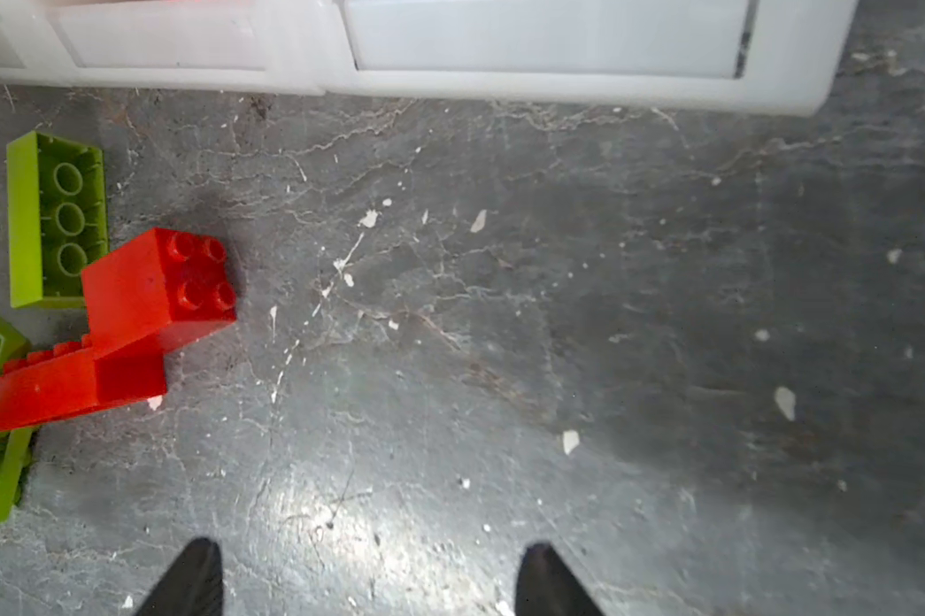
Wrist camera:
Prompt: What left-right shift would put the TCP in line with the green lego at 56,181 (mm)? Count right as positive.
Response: -131

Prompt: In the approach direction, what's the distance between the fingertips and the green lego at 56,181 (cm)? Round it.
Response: 16

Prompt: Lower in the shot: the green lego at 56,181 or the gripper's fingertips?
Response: the gripper's fingertips

